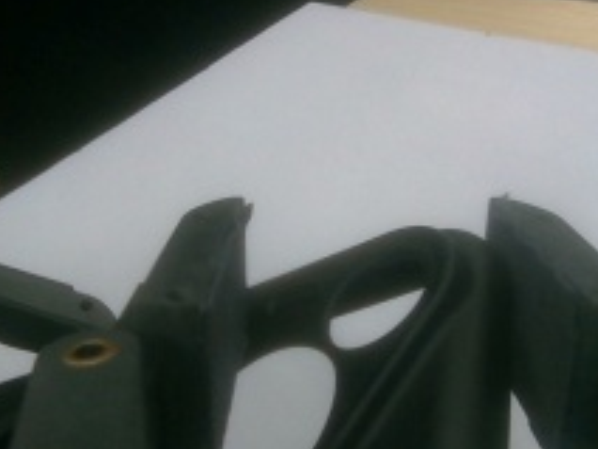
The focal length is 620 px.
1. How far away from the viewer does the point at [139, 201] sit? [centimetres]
38.9cm
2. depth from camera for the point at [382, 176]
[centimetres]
33.6cm
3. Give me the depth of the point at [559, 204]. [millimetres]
281mm
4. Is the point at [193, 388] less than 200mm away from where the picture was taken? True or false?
True
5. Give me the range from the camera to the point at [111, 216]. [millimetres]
388mm
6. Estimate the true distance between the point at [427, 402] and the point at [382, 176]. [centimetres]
26.7cm
